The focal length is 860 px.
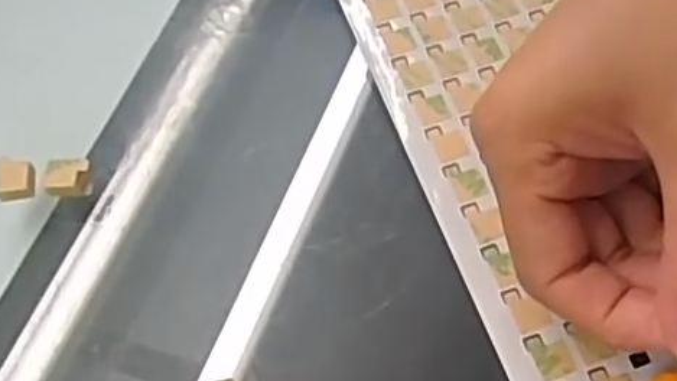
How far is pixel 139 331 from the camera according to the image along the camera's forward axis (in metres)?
1.037

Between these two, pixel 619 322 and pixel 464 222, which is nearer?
pixel 619 322

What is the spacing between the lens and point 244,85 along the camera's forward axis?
1.000 meters

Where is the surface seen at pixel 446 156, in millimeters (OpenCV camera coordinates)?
(33, -10, 259)

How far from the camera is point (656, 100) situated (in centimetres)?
18.7

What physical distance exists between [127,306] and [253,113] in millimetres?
271

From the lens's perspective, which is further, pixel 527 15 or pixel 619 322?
pixel 527 15

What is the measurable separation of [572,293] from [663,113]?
0.156ft

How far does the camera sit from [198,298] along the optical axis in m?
1.064

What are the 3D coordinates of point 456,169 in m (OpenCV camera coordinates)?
(0.035, -0.006, 0.256)

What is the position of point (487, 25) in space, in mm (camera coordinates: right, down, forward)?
(48, -54, 282)

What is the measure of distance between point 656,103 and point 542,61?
2.7 centimetres

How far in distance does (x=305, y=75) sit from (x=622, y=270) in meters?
0.828

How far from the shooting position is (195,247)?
105.1cm

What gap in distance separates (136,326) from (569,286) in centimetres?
89.1

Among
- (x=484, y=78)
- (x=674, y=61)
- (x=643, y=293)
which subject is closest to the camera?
(x=674, y=61)

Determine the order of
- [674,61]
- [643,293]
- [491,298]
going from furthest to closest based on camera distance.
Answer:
[491,298] > [643,293] > [674,61]

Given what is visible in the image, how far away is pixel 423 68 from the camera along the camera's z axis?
27.7cm

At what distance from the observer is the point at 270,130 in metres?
1.038

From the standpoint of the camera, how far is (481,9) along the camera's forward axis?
0.937 feet

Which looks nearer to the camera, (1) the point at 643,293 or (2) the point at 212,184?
(1) the point at 643,293

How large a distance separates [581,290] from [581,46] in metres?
0.057

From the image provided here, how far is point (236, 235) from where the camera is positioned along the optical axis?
1.072m
